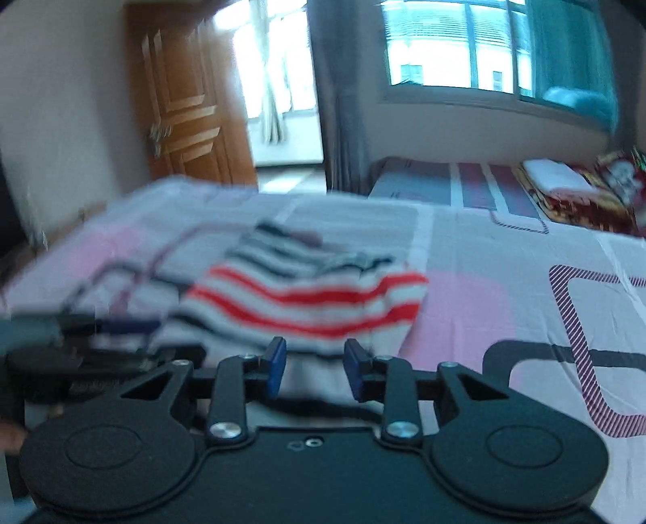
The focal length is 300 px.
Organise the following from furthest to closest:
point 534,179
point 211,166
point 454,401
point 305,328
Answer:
point 211,166 → point 534,179 → point 305,328 → point 454,401

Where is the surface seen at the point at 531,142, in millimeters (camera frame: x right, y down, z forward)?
(1300, -803, 1326)

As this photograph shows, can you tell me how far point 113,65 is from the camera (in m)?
1.080

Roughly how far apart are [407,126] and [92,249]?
1718 millimetres

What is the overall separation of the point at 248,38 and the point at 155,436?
393.1cm

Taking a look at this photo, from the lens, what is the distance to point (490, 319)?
0.865ft

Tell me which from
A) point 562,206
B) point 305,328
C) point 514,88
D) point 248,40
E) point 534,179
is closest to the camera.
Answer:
point 305,328

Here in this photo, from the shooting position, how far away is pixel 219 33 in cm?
155.4

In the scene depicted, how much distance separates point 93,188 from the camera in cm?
125.4

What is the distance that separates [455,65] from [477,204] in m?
1.131

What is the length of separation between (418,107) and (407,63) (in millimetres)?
382

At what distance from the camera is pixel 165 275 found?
388 mm

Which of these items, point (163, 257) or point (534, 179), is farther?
point (534, 179)

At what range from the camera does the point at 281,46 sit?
2.659 metres

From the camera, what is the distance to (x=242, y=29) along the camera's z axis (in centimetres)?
262.0

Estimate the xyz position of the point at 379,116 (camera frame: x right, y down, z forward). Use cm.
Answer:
(39.2, -96.3, 161.0)

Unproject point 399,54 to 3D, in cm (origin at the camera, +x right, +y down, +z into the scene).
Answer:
(54.8, -142.2, 149.1)

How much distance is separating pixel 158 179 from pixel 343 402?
181.9 centimetres

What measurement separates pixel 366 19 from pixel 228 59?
1.067m

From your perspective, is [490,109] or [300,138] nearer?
[490,109]

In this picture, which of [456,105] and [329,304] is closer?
[329,304]

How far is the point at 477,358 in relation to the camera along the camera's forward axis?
0.745ft

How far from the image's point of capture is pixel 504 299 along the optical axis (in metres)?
0.284
